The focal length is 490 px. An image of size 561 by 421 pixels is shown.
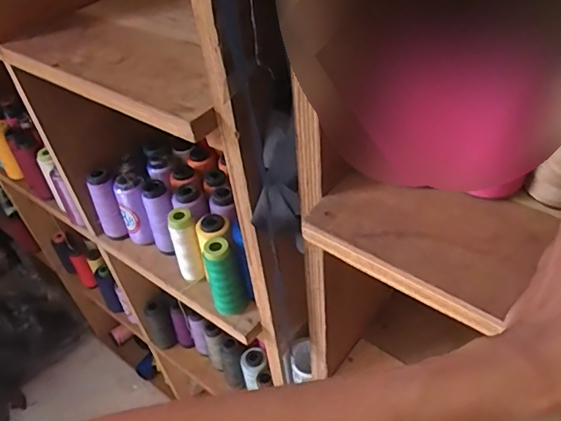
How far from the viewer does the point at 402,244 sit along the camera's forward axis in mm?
341

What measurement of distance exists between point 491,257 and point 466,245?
1.7 cm

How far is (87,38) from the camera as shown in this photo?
0.543 meters

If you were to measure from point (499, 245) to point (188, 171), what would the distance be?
47.8 centimetres

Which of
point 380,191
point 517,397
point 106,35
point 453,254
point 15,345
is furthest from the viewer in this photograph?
point 15,345

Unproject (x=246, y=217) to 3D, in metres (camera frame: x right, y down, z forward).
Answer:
(-0.034, 0.007, 0.490)

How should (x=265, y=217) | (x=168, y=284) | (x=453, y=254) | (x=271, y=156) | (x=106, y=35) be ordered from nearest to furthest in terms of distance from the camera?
(x=453, y=254) < (x=271, y=156) < (x=265, y=217) < (x=106, y=35) < (x=168, y=284)

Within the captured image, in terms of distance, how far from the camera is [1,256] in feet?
4.582

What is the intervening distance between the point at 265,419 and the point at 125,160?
557mm

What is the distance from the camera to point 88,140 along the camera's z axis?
2.333 feet

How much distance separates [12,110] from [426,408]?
2.828ft

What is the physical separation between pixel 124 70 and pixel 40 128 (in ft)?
0.957

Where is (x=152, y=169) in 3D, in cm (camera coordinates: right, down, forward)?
(-18.5, -5.9, 70.8)

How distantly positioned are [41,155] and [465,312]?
2.227ft

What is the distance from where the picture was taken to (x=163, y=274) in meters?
0.713

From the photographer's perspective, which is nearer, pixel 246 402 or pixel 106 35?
pixel 246 402

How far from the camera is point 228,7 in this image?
349mm

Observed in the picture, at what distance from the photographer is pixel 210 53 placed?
37.3 centimetres

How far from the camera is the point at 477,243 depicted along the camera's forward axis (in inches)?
13.18

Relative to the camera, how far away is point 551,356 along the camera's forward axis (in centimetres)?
23.6

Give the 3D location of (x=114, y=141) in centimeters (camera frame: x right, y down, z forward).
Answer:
(-24.6, -10.2, 72.4)

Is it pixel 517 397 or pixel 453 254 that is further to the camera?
pixel 453 254
